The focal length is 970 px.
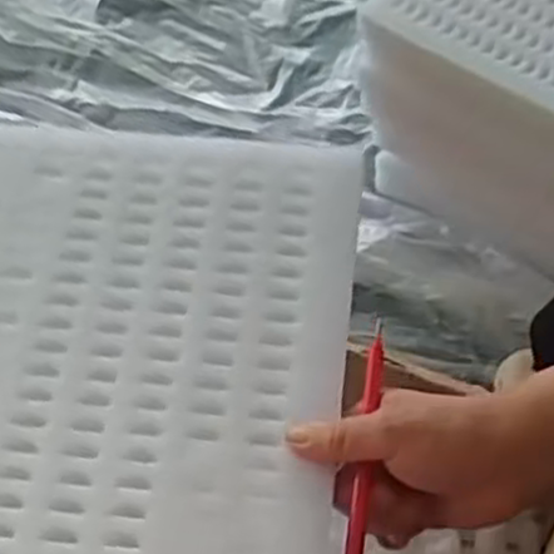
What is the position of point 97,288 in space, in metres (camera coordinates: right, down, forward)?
(-0.100, 0.007, 0.560)

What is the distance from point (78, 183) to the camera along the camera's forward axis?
611 millimetres

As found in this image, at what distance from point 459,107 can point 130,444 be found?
0.580 metres

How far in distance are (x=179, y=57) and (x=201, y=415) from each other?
0.964 meters

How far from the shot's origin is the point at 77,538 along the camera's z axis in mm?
475

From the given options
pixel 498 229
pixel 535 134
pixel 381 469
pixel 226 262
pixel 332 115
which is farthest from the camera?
pixel 332 115

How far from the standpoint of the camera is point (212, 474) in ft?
1.598

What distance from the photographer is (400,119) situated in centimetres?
105.0

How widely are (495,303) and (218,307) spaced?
504 millimetres

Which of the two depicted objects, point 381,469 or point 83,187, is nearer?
point 381,469

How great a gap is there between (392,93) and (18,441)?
0.657 m

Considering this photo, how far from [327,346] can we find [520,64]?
1.549 feet

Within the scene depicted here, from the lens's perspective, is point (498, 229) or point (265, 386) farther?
point (498, 229)

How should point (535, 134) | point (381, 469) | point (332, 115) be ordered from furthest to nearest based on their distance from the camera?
point (332, 115), point (535, 134), point (381, 469)

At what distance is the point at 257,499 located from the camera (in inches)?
18.83

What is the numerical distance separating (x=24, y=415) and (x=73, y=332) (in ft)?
0.180

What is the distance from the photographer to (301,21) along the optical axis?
1382 mm

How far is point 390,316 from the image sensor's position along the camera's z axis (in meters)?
1.060

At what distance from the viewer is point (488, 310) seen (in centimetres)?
98.8

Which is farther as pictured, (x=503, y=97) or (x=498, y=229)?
(x=498, y=229)

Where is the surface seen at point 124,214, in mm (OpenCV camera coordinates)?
(-90, -36, 594)

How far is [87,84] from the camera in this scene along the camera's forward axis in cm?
137.5

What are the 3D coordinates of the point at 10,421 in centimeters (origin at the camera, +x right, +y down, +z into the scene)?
(-13.6, 7.5, 51.0)
